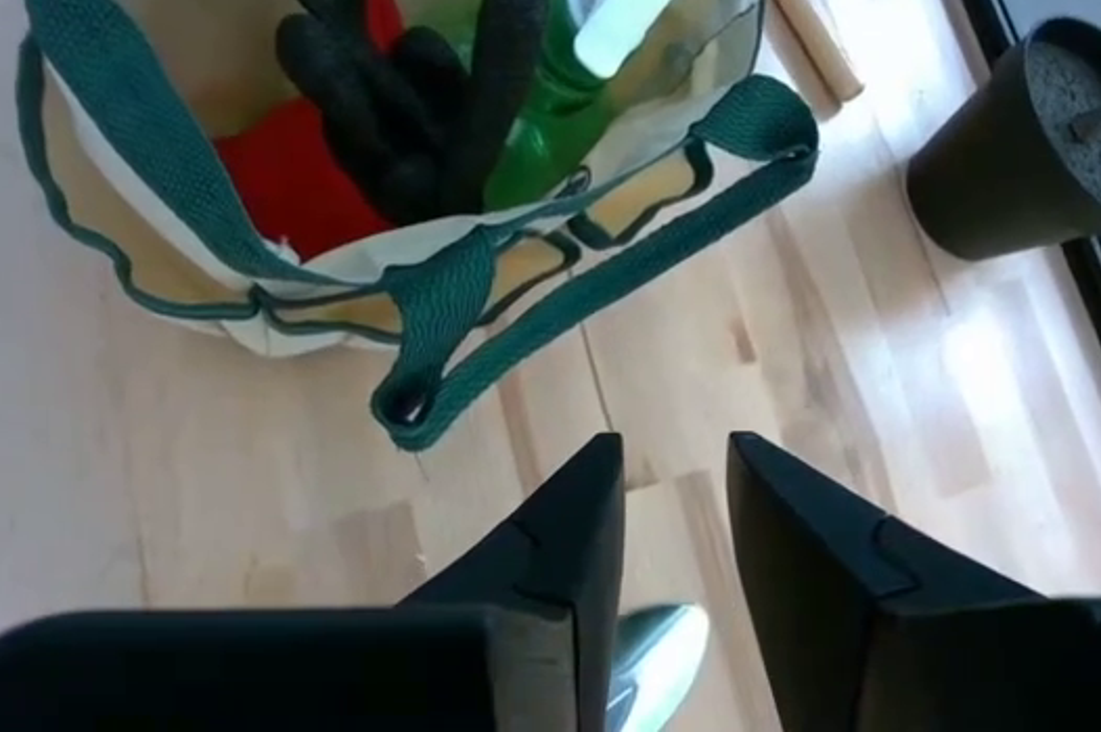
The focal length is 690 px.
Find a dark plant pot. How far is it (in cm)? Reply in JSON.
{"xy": [1012, 187], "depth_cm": 35.0}
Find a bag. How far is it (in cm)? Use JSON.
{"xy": [151, 76], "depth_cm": 13.4}
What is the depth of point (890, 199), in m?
0.412
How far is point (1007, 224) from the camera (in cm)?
37.0
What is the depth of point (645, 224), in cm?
21.8
